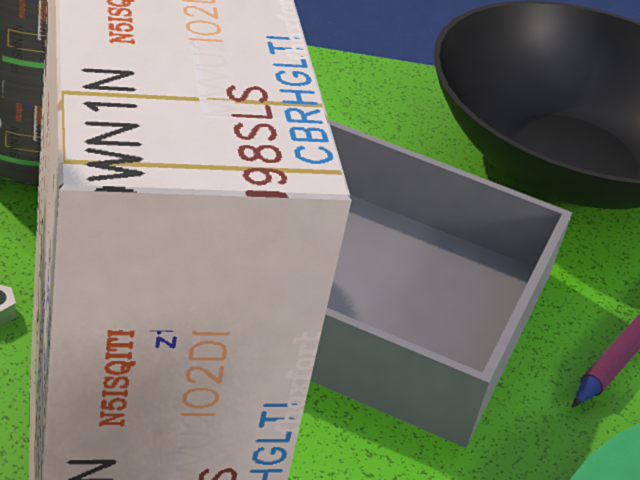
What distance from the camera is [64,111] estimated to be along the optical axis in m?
0.280

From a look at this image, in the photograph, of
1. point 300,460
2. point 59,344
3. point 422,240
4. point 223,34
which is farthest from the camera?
point 422,240

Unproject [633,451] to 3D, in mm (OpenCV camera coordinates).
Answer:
(120, 81, 506)

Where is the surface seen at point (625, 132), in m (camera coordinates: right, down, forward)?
(0.165, -0.058, 0.715)

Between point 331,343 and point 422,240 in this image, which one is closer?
point 331,343

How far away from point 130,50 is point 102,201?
0.053 metres

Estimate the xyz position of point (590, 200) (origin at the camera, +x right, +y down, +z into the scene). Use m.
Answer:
(0.128, -0.019, 0.625)

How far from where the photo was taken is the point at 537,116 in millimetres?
715

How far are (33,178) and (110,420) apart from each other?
307 mm

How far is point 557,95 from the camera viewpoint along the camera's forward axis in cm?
72.8

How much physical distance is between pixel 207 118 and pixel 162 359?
54 mm

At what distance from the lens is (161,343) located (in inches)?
11.45

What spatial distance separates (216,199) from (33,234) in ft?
1.066

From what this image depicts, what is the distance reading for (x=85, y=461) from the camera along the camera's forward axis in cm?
31.1

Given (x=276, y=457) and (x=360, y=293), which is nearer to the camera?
(x=276, y=457)

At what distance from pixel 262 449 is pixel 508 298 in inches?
11.44

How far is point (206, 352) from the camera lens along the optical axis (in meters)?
0.295

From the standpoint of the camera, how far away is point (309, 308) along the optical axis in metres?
0.291

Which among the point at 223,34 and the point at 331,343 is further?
the point at 331,343

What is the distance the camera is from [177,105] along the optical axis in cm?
28.8

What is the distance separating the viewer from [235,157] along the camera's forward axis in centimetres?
27.7

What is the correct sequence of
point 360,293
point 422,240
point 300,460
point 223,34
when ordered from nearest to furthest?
1. point 223,34
2. point 300,460
3. point 360,293
4. point 422,240

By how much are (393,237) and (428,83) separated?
5.83 inches
